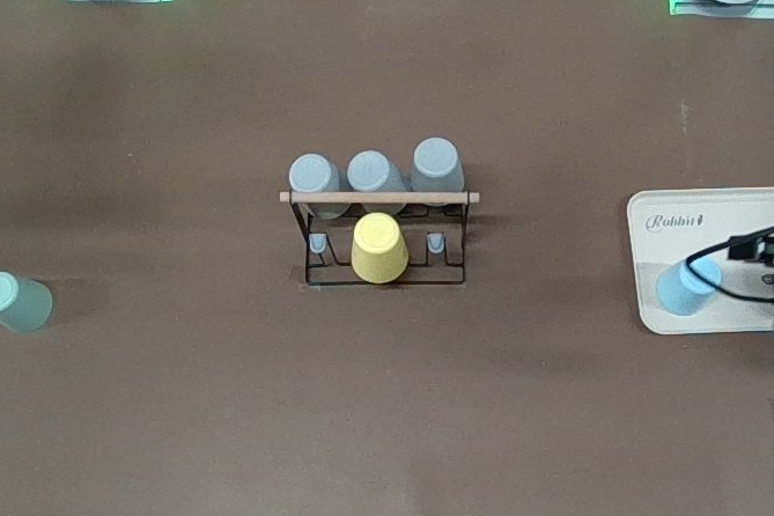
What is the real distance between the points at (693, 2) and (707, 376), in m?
0.636
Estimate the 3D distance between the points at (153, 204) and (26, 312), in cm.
23.5
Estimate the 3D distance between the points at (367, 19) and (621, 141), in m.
0.460
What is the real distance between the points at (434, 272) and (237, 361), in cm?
31.0
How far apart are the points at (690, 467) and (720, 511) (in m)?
0.065
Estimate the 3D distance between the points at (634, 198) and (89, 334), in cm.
82.6
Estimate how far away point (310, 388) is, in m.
1.058
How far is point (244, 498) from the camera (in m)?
1.011
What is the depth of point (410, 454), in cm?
103.2
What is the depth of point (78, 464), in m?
1.022
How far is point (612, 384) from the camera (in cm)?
106.0
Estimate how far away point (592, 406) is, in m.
1.049
